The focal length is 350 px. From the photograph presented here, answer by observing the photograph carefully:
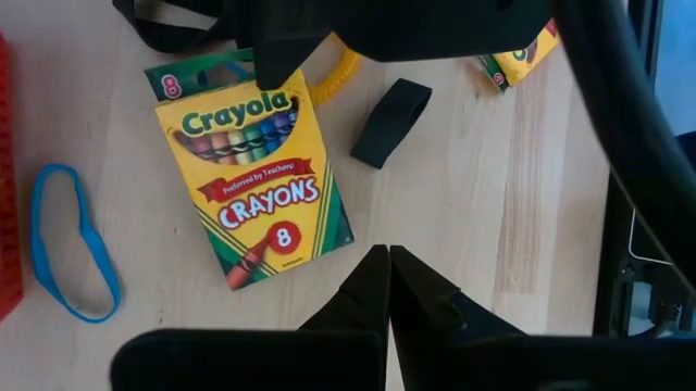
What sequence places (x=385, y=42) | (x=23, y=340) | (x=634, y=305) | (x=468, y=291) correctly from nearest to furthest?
(x=385, y=42)
(x=23, y=340)
(x=468, y=291)
(x=634, y=305)

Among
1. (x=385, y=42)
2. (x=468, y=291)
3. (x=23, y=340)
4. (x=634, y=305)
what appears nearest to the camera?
(x=385, y=42)

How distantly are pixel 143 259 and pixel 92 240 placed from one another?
0.024 metres

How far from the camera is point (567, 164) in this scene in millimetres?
251

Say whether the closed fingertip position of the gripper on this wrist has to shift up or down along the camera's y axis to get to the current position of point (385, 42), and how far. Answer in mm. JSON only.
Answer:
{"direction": "up", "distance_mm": 47}

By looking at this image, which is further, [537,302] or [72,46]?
[537,302]

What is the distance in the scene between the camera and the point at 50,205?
0.547 feet

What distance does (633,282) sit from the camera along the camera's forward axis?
0.861 ft

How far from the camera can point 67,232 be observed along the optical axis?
169 mm

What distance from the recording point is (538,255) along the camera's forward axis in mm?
246

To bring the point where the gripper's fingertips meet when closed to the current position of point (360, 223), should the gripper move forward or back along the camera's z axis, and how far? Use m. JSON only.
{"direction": "forward", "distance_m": 0.100}

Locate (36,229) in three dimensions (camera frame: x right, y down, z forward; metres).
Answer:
(-0.148, 0.014, 0.163)

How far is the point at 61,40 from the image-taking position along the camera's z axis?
16.7cm

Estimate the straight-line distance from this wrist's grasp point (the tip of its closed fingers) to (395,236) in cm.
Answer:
10.7

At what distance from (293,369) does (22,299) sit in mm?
199

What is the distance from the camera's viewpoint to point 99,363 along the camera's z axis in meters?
0.174

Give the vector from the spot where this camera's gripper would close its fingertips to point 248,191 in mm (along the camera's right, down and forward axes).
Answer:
(-60, -23, 63)

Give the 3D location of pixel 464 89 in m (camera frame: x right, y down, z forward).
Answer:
(0.074, -0.071, 0.227)

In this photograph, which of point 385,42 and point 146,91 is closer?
point 385,42

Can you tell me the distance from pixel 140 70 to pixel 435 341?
19.0 centimetres

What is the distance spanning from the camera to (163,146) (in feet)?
0.590

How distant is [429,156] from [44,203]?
0.672 feet

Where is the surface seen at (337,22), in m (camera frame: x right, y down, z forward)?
(-0.002, -0.032, 0.064)

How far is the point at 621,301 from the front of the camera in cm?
26.3

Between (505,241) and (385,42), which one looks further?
(505,241)

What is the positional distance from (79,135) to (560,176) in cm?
29.3

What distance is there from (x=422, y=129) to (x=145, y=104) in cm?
15.5
